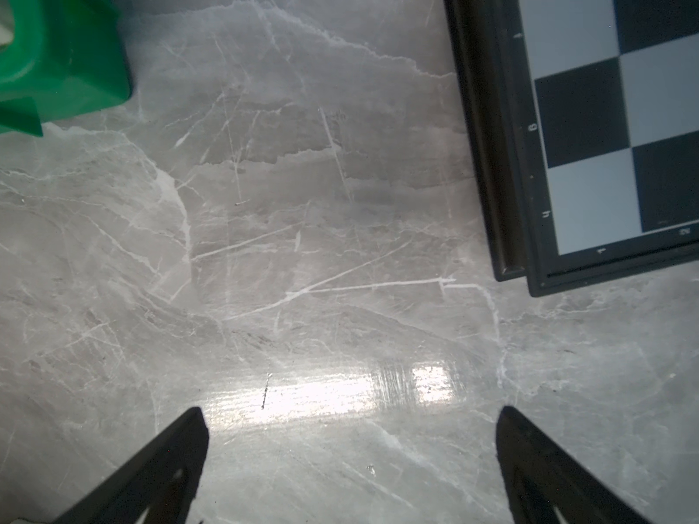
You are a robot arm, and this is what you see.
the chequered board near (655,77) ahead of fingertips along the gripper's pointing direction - 79 mm
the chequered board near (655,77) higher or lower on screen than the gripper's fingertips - higher
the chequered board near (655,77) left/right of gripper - right
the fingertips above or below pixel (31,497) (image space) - above
